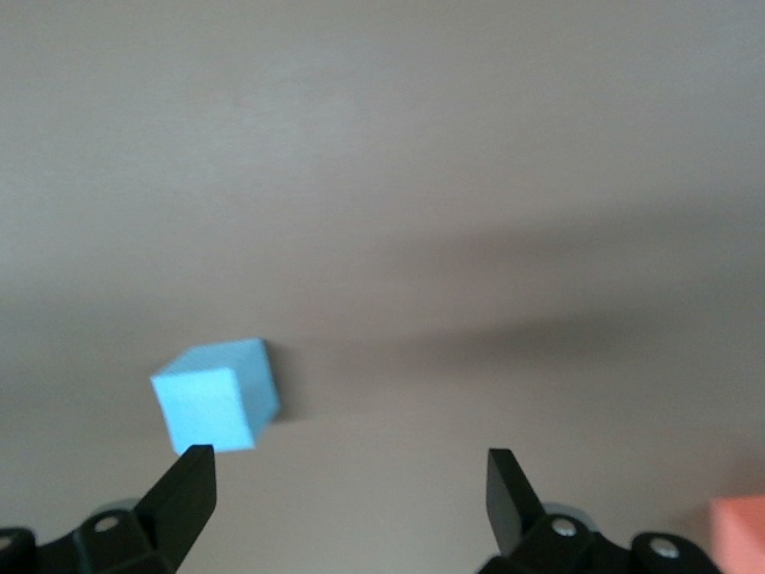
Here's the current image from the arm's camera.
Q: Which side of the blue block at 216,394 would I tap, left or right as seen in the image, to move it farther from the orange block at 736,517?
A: right
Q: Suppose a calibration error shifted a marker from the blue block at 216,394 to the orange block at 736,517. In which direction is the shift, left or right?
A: right
